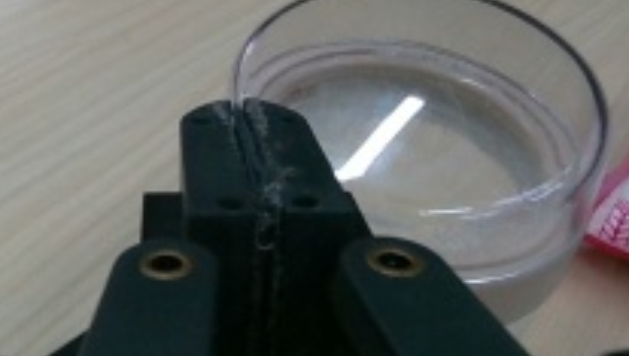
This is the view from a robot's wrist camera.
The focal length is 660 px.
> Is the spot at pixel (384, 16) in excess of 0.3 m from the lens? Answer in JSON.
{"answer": false}
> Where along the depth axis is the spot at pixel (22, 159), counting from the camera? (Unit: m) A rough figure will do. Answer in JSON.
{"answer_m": 0.26}
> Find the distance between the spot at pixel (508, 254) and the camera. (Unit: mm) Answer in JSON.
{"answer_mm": 116}
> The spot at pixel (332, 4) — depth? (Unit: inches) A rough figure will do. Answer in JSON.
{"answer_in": 7}
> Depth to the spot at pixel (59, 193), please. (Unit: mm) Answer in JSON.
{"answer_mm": 249}
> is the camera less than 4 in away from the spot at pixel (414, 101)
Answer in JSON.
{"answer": false}
